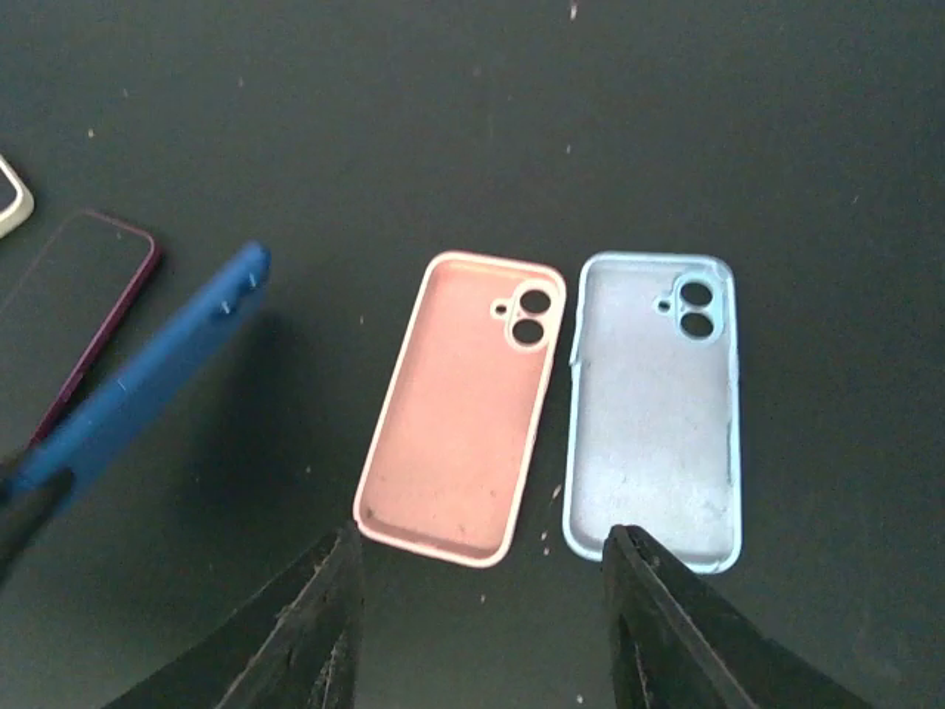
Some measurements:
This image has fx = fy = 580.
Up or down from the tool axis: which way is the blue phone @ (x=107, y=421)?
Down.
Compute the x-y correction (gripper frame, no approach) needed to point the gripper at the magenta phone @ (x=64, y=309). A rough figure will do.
24 cm to the left, 5 cm down.
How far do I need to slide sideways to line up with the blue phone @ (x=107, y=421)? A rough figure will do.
15 cm to the left.
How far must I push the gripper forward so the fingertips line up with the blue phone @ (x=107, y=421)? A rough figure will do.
12 cm.
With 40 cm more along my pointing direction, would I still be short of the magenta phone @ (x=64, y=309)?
No.
